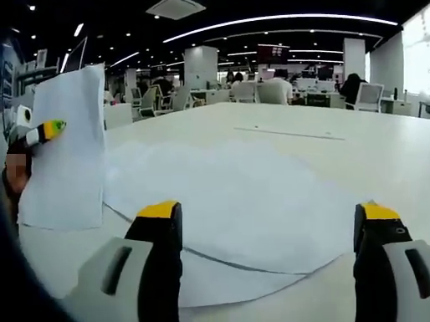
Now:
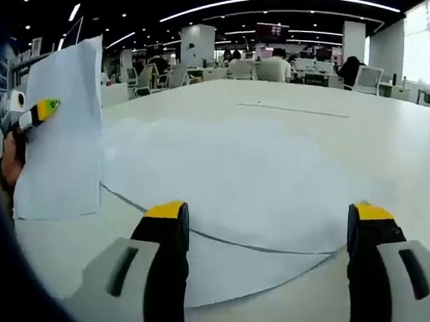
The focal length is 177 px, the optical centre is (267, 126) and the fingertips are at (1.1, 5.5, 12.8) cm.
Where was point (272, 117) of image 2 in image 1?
[268, 143]
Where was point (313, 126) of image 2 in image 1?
[308, 151]
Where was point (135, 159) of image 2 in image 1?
[135, 182]
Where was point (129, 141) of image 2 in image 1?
[130, 163]
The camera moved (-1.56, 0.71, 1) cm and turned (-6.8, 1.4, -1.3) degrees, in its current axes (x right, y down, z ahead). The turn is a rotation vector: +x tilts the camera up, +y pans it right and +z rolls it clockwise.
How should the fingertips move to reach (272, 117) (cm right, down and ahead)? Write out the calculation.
Same point in image 1: (268, 143)
Lens distortion: small
Corrected for the turn = (268, 143) rotated by (6.8, -1.4, 1.3) degrees = (264, 122)
Disparity in x = 264 - 272 = -8 px, too small to triangulate
Depth by eye ~ 36.7 cm
Right of the camera = (x - centre x) * depth / focal length = (272 - 267) * 36.7 / 177 = 1.0 cm
Down from the camera = (y - centre y) * depth / focal length = (117 - 126) * 36.7 / 177 = -1.9 cm
From the fingertips = (right, down, depth) - fingertips = (1.0, -1.9, 36.7) - (1.1, 5.5, 12.8) = (-0.1, -7.4, 23.9) cm
Between the fingers? no
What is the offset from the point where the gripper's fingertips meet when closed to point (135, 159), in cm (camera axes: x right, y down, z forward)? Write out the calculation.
Same point in image 1: (135, 182)
Lens distortion: too large to triangulate
Depth by eye ~ 18.1 cm
Right of the camera ~ -17.5 cm
Down from the camera ~ 4.3 cm
From the fingertips = (right, down, depth) - fingertips = (-17.5, 4.3, 18.1) - (1.1, 5.5, 12.8) = (-18.6, -1.2, 5.3) cm
Between the fingers? no
